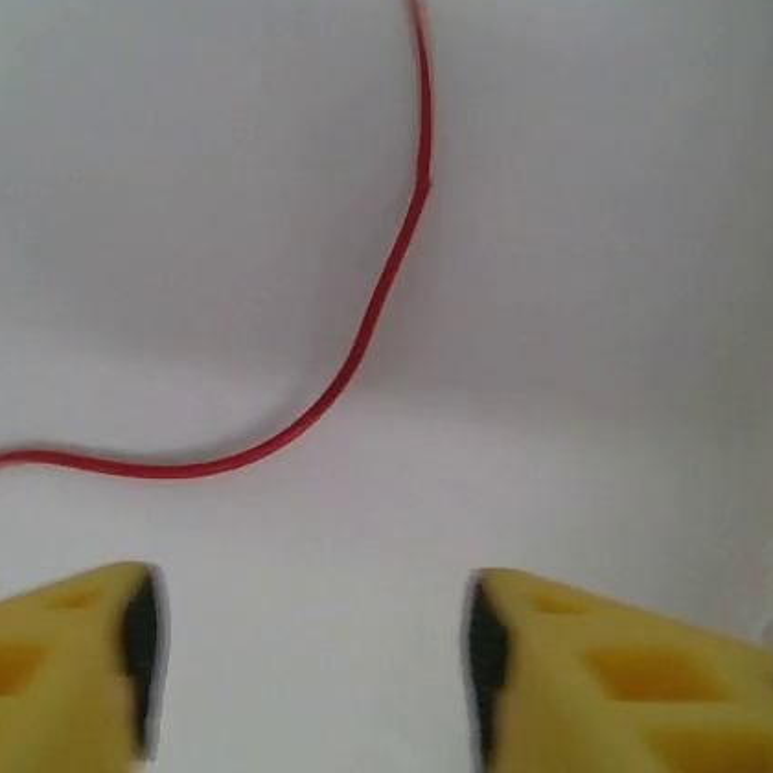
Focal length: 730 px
- fingertips to the white basket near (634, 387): 10.2 cm
